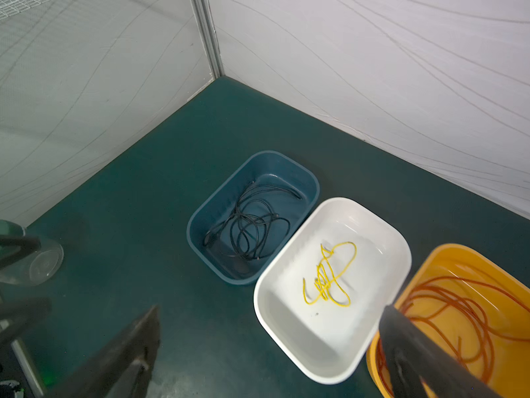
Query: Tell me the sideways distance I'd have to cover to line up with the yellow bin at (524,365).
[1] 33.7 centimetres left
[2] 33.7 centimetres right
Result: 2
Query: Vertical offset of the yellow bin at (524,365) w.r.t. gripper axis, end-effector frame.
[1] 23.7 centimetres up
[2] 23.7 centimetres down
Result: 2
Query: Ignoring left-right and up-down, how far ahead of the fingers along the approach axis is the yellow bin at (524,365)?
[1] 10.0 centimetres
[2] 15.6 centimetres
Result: 1
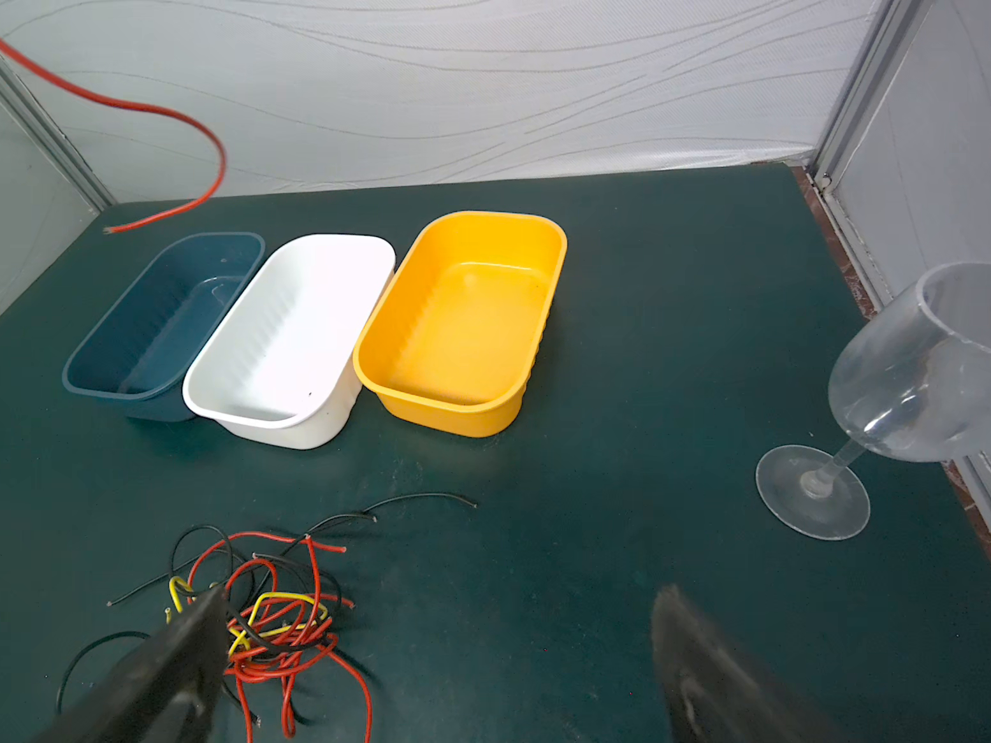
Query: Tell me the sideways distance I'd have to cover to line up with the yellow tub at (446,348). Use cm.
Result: 1.2 centimetres right
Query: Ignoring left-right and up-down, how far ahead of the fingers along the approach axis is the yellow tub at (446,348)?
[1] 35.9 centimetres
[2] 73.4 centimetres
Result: 1
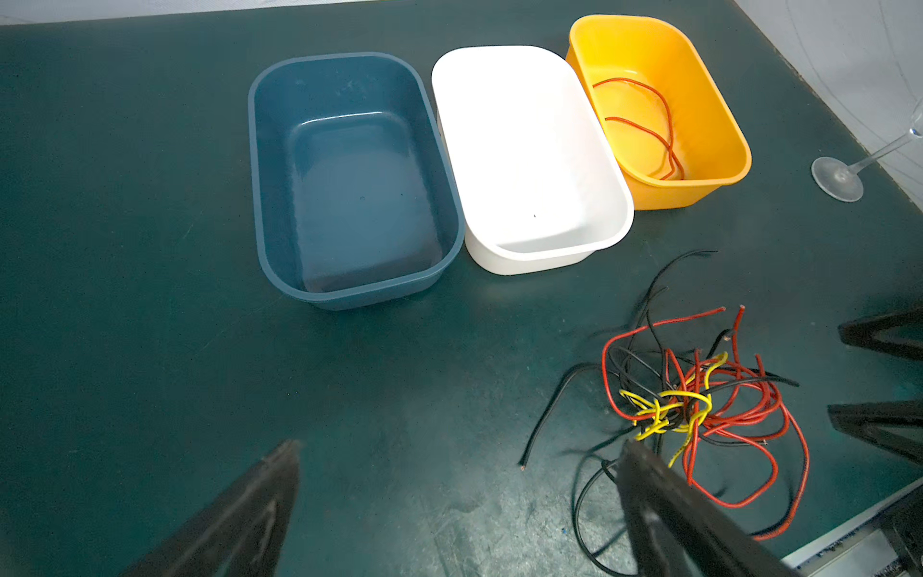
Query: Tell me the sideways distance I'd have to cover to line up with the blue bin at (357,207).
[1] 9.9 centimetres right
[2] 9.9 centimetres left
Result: 2
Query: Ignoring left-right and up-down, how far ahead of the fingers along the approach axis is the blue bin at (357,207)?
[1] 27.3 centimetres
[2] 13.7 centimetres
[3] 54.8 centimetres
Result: 1
